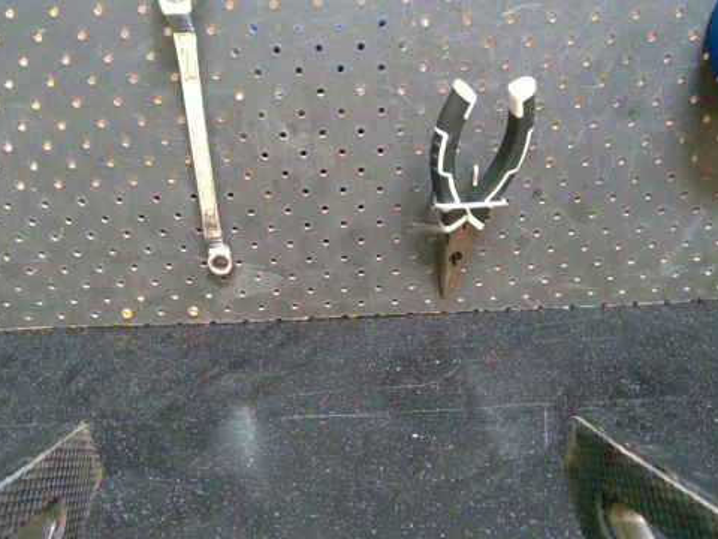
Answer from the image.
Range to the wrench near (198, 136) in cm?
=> 30.6 cm
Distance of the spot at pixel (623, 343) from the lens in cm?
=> 36.3 cm
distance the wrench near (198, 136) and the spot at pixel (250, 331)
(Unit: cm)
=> 14.8 cm
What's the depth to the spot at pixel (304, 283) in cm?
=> 36.9 cm
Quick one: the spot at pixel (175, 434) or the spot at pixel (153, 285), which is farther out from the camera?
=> the spot at pixel (153, 285)
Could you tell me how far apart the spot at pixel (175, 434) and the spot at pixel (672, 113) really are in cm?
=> 37.9 cm
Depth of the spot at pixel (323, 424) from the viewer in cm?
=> 29.2 cm
